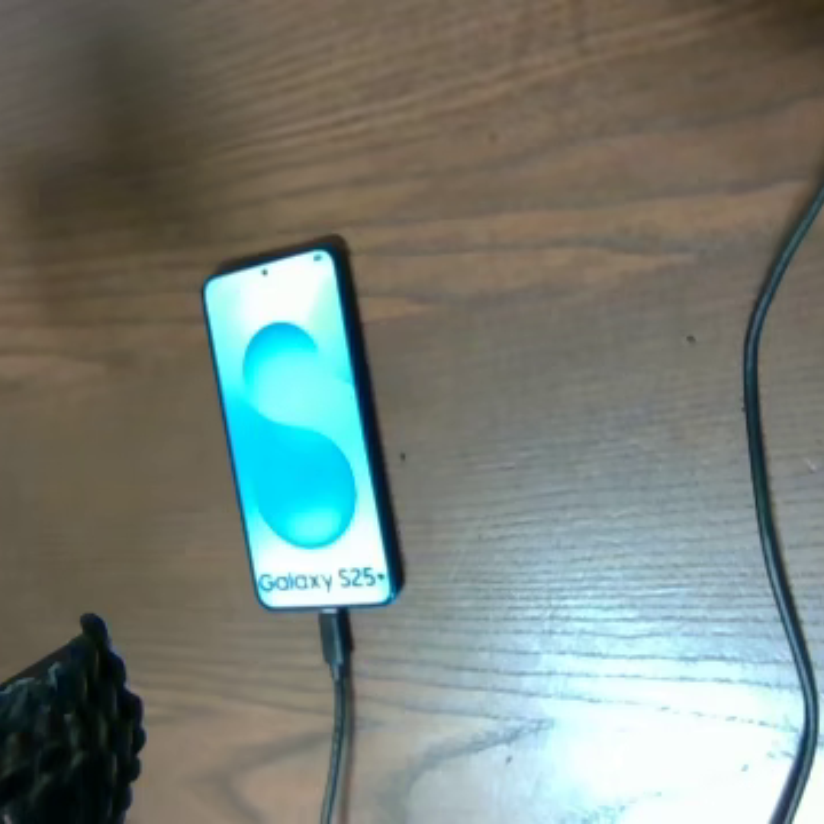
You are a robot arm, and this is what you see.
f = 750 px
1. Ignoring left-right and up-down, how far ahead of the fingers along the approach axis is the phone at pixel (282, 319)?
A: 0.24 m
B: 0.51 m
A
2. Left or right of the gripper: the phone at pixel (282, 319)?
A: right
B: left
B
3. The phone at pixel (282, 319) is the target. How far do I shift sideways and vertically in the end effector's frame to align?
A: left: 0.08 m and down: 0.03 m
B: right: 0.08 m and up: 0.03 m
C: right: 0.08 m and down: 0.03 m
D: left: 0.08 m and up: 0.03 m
A
